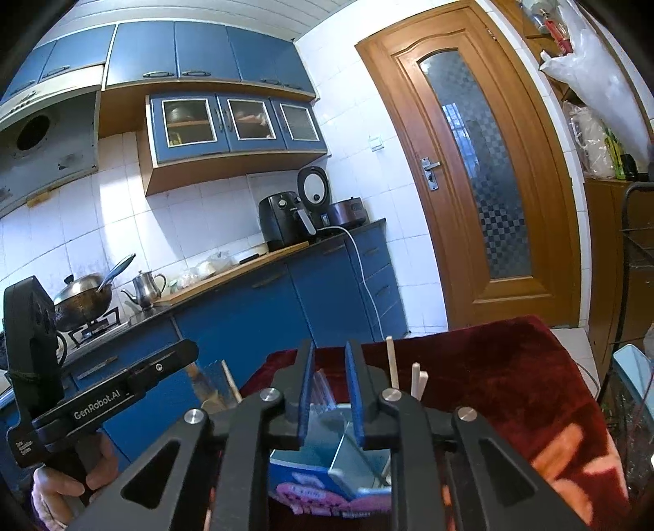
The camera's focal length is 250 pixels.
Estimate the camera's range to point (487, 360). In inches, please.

11.9

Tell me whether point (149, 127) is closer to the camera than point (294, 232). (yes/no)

Yes

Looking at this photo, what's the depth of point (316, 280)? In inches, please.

41.1

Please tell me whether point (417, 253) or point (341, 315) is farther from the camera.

point (417, 253)

